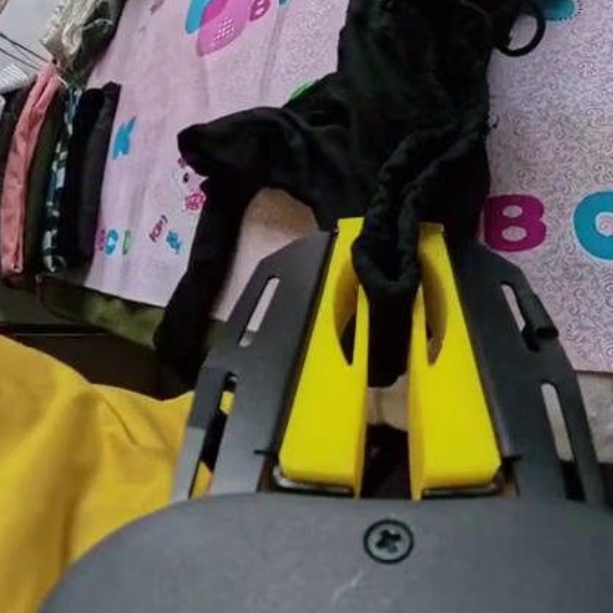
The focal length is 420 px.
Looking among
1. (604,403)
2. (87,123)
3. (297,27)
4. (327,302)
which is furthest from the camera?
(87,123)

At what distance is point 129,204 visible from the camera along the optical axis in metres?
0.530

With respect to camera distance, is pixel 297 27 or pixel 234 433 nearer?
pixel 234 433

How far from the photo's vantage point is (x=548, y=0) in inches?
6.64

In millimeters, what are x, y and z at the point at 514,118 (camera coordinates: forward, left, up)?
(192, -115, 101)

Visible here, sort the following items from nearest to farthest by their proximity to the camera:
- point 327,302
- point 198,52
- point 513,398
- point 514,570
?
point 514,570 → point 513,398 → point 327,302 → point 198,52

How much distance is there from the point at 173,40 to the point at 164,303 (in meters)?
0.371

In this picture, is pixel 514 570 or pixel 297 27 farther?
pixel 297 27

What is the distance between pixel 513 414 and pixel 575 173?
0.556 ft

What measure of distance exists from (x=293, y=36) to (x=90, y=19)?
2.341 feet

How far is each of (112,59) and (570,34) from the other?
822mm

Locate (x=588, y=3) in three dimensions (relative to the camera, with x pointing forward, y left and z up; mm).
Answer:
(154, -157, 166)

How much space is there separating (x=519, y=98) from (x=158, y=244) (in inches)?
15.69

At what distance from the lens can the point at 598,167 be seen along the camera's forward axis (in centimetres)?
16.4

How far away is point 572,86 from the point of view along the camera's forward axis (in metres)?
0.169

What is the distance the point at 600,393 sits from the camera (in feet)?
0.553

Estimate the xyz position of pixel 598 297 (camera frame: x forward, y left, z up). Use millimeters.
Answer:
(168, -140, -2)

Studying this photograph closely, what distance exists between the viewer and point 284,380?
77 mm

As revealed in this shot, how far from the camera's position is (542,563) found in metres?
0.044

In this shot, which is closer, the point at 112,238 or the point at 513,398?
the point at 513,398

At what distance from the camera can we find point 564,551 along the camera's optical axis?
0.145ft

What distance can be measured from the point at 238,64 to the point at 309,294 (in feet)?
1.249

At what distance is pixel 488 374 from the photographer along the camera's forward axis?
72 millimetres
